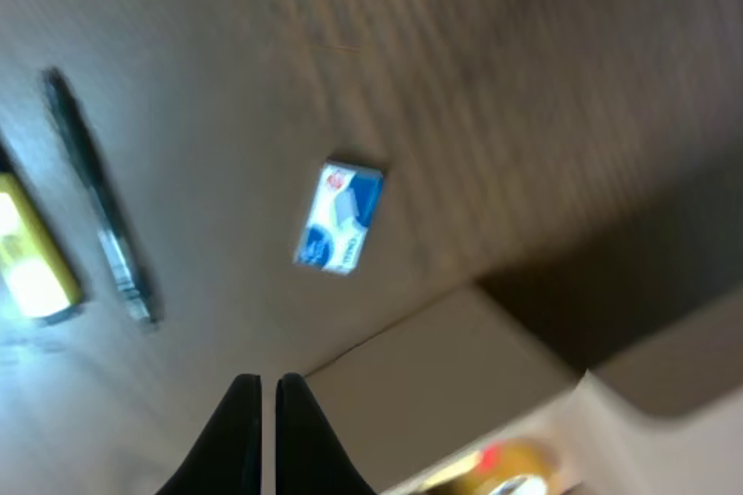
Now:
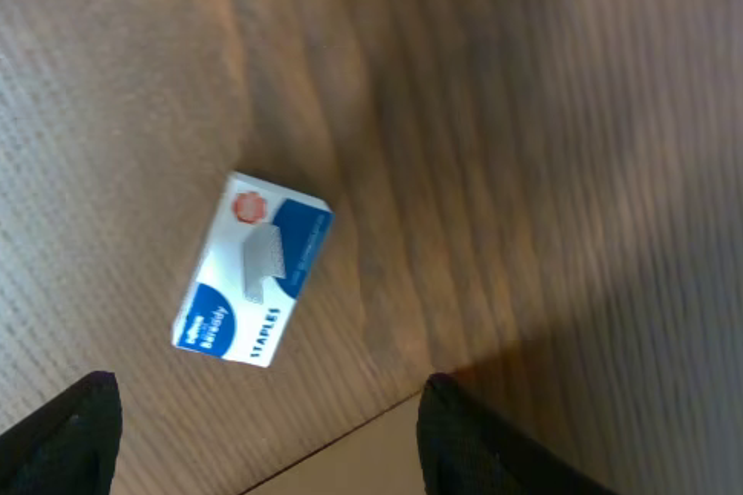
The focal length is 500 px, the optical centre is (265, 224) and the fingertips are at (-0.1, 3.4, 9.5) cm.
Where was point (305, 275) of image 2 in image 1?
[371, 215]
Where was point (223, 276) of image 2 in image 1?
[324, 219]
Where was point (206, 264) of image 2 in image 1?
[314, 214]
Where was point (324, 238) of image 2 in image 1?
[380, 194]
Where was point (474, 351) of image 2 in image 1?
[492, 260]
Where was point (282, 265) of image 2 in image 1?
[357, 211]
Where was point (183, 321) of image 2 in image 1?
[302, 247]
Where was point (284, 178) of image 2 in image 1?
[355, 161]
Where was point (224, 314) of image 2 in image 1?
[326, 241]
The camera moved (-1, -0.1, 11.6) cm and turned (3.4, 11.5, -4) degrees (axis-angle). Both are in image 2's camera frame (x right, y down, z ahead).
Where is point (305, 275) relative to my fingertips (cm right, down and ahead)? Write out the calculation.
Same point in image 1: (371, 215)
Lens distortion: small
Corrected for the turn = (371, 215) rotated by (-3.4, -11.5, 4) degrees = (269, 248)
Disparity in x = 269 - 305 = -36 px
Pixels from centre = 269 - 265 = 4 px
Depth = (focal length × move right - pixels from centre × move ahead) / disparity = (500 × (-1) - 4 × 11.6) / (-36) = (-500 - 46.4) / (-36) = -546.4 / (-36) = 15.2 cm
Right of the camera = (x - centre x) × depth / focal length = (305 - 265) × 15.2 / 500 = 1.2 cm
Down from the camera = (y - centre y) × depth / focal length = (275 - 224) × 15.2 / 500 = 1.6 cm
Offset = (right, down, depth) - fingertips = (1.2, 1.6, 15.2) - (-0.1, 3.4, 9.5) = (1.3, -1.8, 5.7) cm
Would the fingertips close on that exact spot? no
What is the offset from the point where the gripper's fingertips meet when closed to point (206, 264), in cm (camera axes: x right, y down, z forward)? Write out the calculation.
Same point in image 1: (314, 214)
Lens distortion: small
Corrected for the turn = (314, 214) rotated by (-3.4, -11.5, 4) degrees = (213, 244)
Disparity in y = 244 - 264 = -20 px
Pixels from centre = 244 - 224 = 20 px
Depth = (focal length × move down - pixels from centre × move ahead) / disparity = (500 × (-0.1) - 20 × 11.6) / (-20) = (-50 - 232) / (-20) = -282 / (-20) = 14.1 cm
Right of the camera = (x - centre x) × depth / focal length = (206 - 265) × 14.1 / 500 = -1.7 cm
Down from the camera = (y - centre y) × depth / focal length = (264 - 224) × 14.1 / 500 = 1.1 cm
Offset = (right, down, depth) - fingertips = (-1.7, 1.1, 14.1) - (-0.1, 3.4, 9.5) = (-1.6, -2.3, 4.6) cm
Would the fingertips close on that exact spot? no
